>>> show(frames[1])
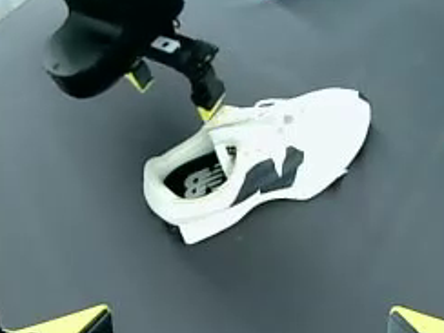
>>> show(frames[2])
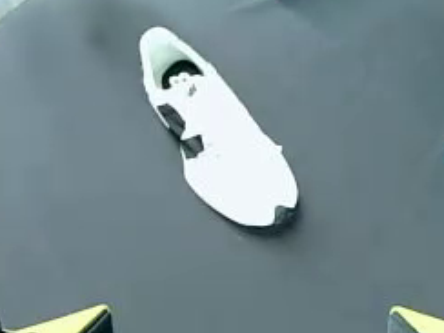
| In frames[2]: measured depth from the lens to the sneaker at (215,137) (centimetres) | 44.4 |
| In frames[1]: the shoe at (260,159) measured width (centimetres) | 11.5 |
